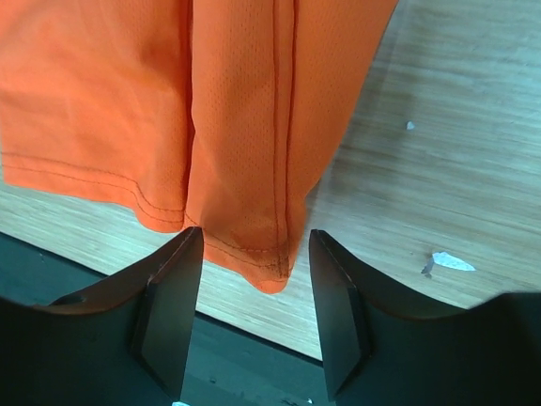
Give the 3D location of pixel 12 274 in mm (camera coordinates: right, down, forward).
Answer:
(-218, 61, 303)

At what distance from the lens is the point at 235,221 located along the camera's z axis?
0.479 feet

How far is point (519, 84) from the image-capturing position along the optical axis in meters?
0.115

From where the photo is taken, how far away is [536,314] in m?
0.035

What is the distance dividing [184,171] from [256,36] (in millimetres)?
71

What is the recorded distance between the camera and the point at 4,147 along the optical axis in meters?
0.197

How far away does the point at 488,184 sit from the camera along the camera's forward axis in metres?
0.134

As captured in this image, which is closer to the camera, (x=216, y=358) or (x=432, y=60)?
(x=432, y=60)

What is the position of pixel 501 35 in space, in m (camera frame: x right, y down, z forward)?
(0.070, -0.051, 0.111)

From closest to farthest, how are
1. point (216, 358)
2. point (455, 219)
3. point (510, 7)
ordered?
point (510, 7) → point (455, 219) → point (216, 358)

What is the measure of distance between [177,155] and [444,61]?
0.351 feet

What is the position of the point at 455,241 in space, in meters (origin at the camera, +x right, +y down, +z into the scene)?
(0.074, 0.015, 0.149)

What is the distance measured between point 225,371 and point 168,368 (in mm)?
170

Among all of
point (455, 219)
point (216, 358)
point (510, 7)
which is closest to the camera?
point (510, 7)

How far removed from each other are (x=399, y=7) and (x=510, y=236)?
0.305 feet

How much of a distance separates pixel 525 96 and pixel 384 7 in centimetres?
5.3

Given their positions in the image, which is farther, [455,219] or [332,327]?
[455,219]

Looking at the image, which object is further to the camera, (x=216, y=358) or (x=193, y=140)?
(x=216, y=358)

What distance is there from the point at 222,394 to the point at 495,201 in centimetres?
22.5

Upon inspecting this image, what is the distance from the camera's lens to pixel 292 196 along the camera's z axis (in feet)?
0.454

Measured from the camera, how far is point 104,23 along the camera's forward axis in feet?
0.442

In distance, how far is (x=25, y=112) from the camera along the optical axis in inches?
7.27

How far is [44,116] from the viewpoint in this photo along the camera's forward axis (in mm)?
181
